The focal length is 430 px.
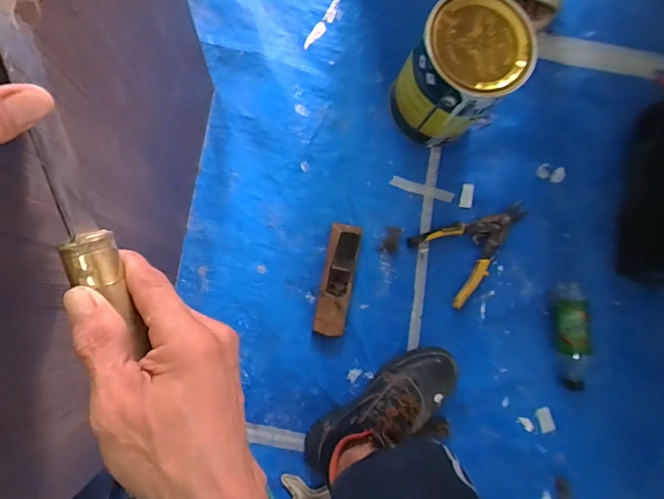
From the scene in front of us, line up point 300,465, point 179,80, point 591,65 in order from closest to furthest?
point 179,80
point 300,465
point 591,65

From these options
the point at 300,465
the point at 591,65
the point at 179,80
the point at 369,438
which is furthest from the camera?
the point at 591,65

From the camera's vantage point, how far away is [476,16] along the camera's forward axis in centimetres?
60.6

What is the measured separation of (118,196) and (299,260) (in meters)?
0.36

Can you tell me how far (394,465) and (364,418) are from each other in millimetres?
83

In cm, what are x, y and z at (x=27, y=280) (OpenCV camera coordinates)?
(-20.1, 2.1, 28.2)

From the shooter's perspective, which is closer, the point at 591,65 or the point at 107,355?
the point at 107,355

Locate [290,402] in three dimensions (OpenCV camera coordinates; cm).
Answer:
(-7.0, 25.4, 71.4)

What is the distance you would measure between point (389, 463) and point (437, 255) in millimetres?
355

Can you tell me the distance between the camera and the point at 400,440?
0.60 m

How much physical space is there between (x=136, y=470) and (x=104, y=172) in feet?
0.88

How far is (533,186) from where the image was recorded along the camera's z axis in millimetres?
799

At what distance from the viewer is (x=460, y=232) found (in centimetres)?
76.3

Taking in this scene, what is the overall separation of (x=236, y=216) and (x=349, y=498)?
446 millimetres

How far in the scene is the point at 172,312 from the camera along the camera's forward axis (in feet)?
0.80

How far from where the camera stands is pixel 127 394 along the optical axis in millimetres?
219

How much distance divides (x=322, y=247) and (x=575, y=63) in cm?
60.5

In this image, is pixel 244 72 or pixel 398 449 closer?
pixel 398 449

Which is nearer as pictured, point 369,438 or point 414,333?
point 369,438

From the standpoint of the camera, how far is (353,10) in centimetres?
79.9

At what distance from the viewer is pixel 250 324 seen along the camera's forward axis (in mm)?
701

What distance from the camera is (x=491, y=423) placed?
755mm

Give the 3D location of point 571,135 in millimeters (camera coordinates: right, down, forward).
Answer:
(440, -209, 786)
